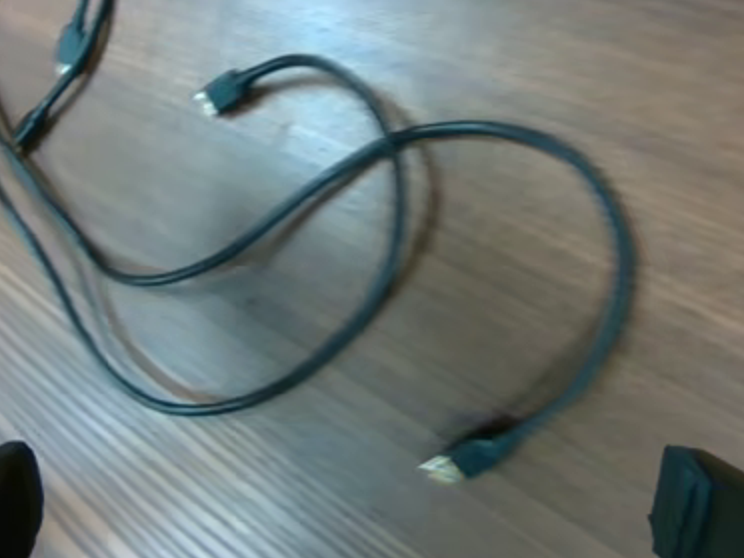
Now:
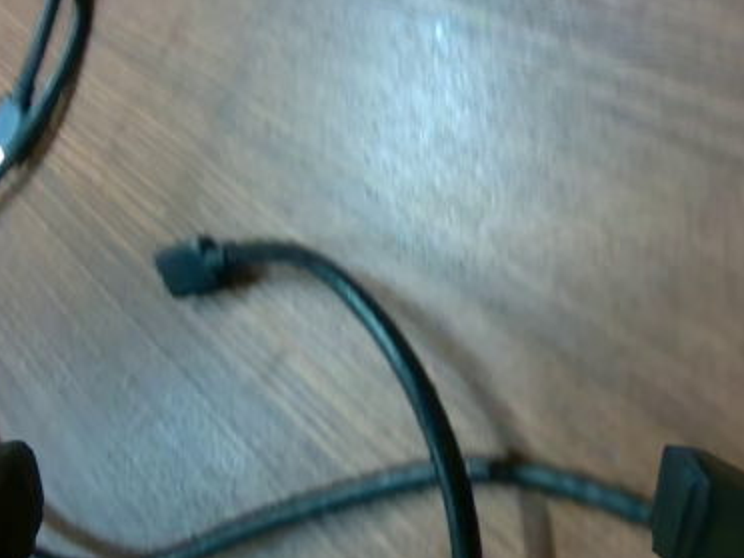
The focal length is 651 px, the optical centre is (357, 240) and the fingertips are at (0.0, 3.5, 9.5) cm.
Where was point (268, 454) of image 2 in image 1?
[287, 178]
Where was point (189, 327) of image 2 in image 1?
[225, 130]
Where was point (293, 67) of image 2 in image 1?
out of view
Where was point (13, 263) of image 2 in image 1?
[86, 136]
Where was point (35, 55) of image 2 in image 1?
out of view
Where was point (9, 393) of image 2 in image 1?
[105, 215]
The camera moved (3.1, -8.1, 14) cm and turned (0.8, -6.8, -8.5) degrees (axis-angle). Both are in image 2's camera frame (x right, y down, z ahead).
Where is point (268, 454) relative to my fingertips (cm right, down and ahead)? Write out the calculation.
Same point in image 1: (287, 178)
Lens distortion: small
Corrected for the turn = (287, 178) rotated by (-0.8, 6.8, 8.5) degrees = (373, 184)
Disparity in y = 184 - 454 = -270 px
Pixels from centre = 184 - 240 = -56 px
Depth = (focal length · move down - pixels from centre · move ahead) / disparity = (651 · (-8.1) - (-56) · 14) / (-270) = (-5273.1 - (-784)) / (-270) = -4489.1 / (-270) = 16.6 cm
Right of the camera = (x - centre x) · depth / focal length = (268 - 357) · 16.6 / 651 = -2.3 cm
Down from the camera = (y - centre y) · depth / focal length = (454 - 240) · 16.6 / 651 = 5.5 cm
Offset = (right, down, depth) - fingertips = (-2.3, 5.5, 16.6) - (0.0, 3.5, 9.5) = (-2.3, 2.0, 7.1) cm
Would closing now pinch that exact spot? no
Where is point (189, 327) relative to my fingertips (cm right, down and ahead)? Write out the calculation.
Same point in image 1: (225, 130)
Lens distortion: small
Corrected for the turn = (225, 130) rotated by (-0.8, 6.8, 8.5) degrees = (320, 129)
Disparity in y = 129 - 327 = -198 px
Pixels from centre = 129 - 240 = -111 px
Depth = (focal length · move down - pixels from centre · move ahead) / disparity = (651 · (-8.1) - (-111) · 14) / (-198) = (-5273.1 - (-1554)) / (-198) = -3719.1 / (-198) = 18.8 cm
Right of the camera = (x - centre x) · depth / focal length = (189 - 357) · 18.8 / 651 = -4.9 cm
Down from the camera = (y - centre y) · depth / focal length = (327 - 240) · 18.8 / 651 = 2.5 cm
Offset = (right, down, depth) - fingertips = (-4.9, 2.5, 18.8) - (0.0, 3.5, 9.5) = (-4.9, -1.0, 9.3) cm
Would closing now pinch that exact spot? no
